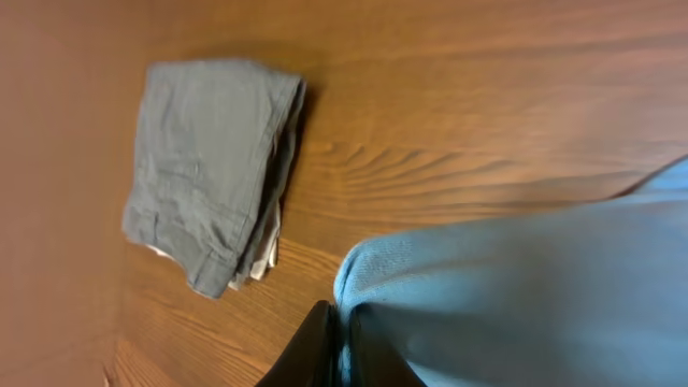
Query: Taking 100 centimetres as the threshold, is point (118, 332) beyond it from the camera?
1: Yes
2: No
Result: 2
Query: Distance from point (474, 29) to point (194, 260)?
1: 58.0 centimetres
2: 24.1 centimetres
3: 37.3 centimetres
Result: 3
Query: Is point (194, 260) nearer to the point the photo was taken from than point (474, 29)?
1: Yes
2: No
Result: 2
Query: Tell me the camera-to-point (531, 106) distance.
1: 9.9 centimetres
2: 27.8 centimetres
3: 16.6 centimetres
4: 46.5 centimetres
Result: 2
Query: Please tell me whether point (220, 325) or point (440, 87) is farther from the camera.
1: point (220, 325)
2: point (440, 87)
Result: 1
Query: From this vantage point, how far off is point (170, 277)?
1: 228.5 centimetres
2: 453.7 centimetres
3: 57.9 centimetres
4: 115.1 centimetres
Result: 3
